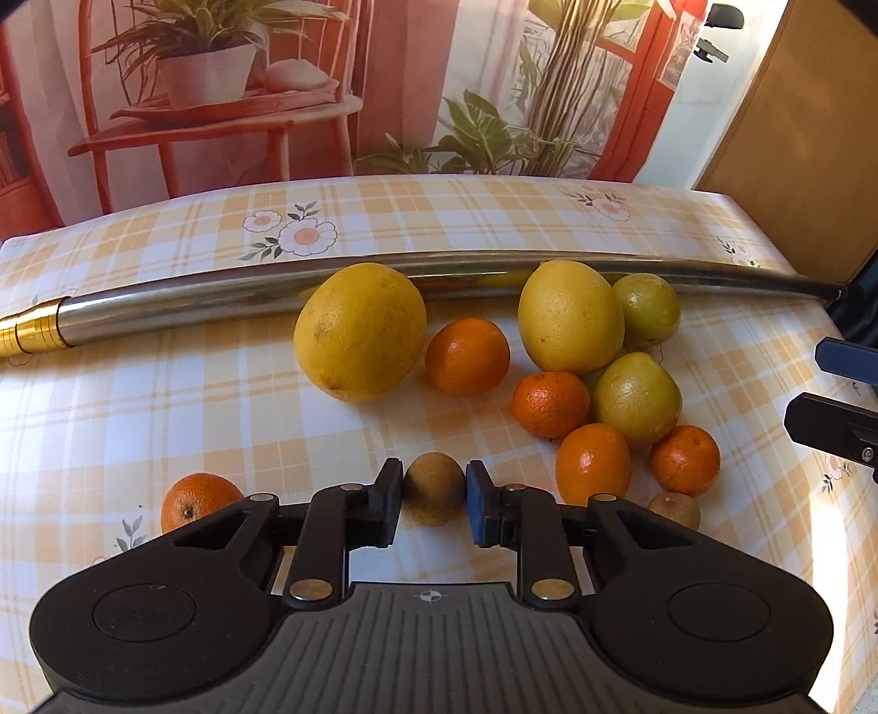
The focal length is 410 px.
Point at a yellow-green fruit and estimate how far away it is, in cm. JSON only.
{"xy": [361, 328], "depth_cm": 15.4}
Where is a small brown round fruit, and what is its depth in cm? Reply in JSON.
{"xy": [434, 486], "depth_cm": 13.8}
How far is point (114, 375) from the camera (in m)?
0.172
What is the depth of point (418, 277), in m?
0.204
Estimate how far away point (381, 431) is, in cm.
18.3
